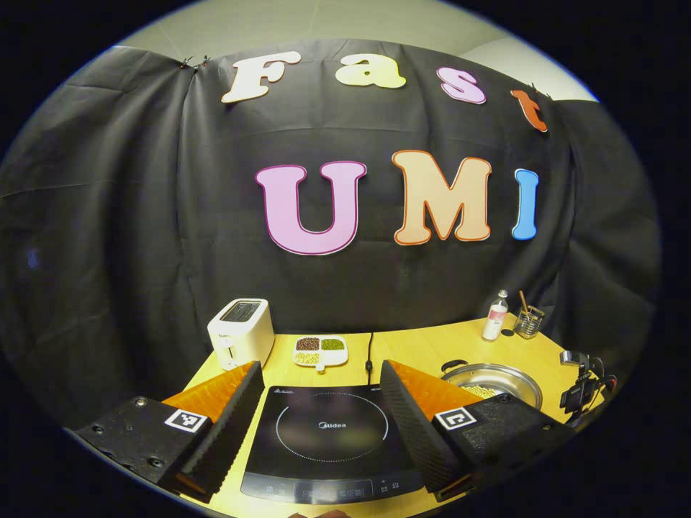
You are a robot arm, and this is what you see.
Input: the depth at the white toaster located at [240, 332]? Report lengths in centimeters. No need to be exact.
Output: Approximately 46 cm.
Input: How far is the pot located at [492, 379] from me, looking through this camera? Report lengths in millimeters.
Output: 394 mm from the camera.
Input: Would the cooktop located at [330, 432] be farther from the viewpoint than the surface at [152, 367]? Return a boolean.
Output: False
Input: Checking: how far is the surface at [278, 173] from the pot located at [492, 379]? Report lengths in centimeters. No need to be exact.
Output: Looks like 84 cm.
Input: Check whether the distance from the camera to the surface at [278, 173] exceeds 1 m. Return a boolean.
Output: False
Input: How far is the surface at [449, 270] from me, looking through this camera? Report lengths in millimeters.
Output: Maybe 680 mm.
